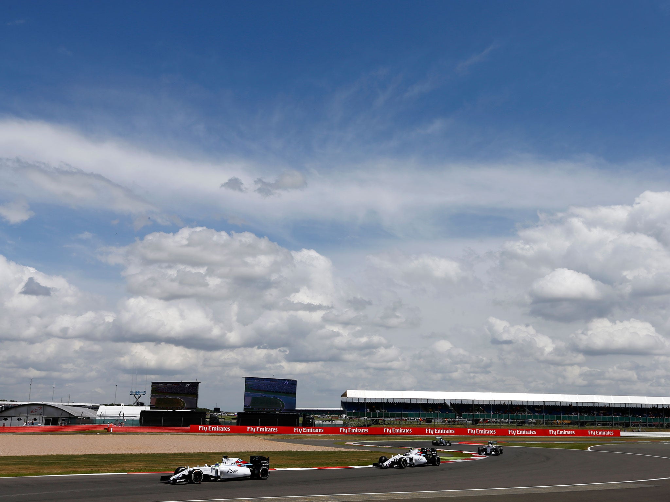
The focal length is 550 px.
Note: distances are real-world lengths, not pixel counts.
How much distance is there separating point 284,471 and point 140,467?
8.38 meters

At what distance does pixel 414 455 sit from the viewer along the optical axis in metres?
34.7

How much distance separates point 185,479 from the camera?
83.6ft

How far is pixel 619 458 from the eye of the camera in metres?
44.7

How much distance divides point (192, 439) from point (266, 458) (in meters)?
40.0

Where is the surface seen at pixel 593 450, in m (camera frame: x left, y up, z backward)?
(-24.68, -19.12, -52.91)

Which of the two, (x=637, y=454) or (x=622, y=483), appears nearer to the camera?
(x=622, y=483)

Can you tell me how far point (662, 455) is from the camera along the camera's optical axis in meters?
48.8

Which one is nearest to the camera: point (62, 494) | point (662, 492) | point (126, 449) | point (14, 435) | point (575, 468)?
point (62, 494)

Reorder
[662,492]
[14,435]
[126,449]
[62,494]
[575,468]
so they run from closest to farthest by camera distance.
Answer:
1. [62,494]
2. [662,492]
3. [575,468]
4. [126,449]
5. [14,435]

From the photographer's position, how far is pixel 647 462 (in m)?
41.1

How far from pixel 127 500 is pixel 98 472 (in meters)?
10.7

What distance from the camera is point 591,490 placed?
25500 millimetres

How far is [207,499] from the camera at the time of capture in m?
21.0

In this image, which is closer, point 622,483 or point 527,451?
point 622,483

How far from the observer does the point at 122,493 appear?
21.9 meters

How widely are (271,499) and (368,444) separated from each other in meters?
39.3

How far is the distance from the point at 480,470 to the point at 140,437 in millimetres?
43370

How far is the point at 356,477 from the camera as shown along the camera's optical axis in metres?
28.8

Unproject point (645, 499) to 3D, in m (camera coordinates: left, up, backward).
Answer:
(-12.86, -10.30, -22.89)

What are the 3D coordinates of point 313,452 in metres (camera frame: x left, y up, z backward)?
(1.81, -16.81, -46.06)

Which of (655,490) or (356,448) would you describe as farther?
(356,448)

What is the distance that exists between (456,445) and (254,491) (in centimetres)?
3863
